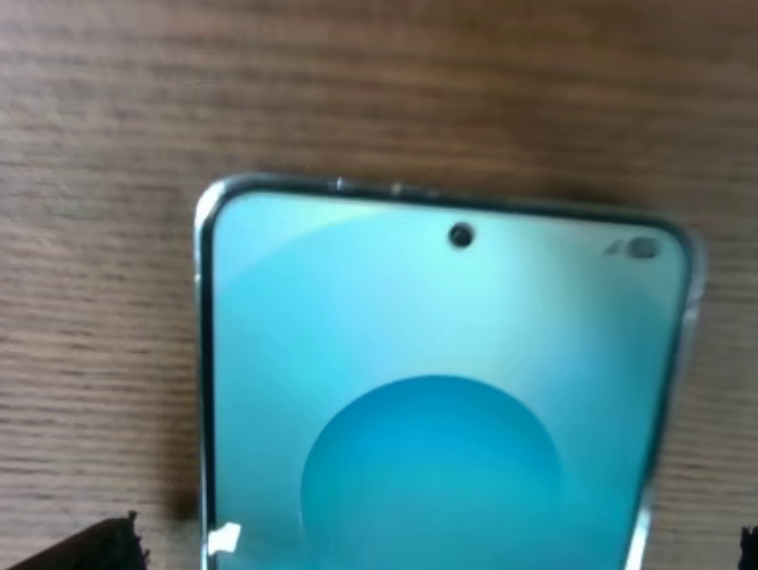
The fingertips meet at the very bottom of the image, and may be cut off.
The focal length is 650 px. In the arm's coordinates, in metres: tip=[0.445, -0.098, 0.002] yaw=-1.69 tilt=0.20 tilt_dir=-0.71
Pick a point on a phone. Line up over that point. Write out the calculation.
Phone: at (443, 340)
Where the gripper would land: (444, 530)
Gap right in the picture ≈ -0.001 m
Gap up in the picture ≈ 0.032 m
Picture right, in the arm's axes = (cos(yaw), sin(yaw)) = (cos(-1.69), sin(-1.69)) = (-0.119, -0.993)
Picture up, in the arm's axes = (-sin(yaw), cos(yaw)) = (0.993, -0.119)
Move = gap right × picture right + gap up × picture up = -0.001 × (-0.119, -0.993) + 0.032 × (0.993, -0.119) = (0.032, -0.003) m
Goal = tip + move = (0.445, -0.098) + (0.032, -0.003) = (0.477, -0.101) m
Length of the move = √(0.032² + (-0.003)²) = 0.032 m
Lined up already (within 0.02 m)? 0.032 ≥ 0.02, so no
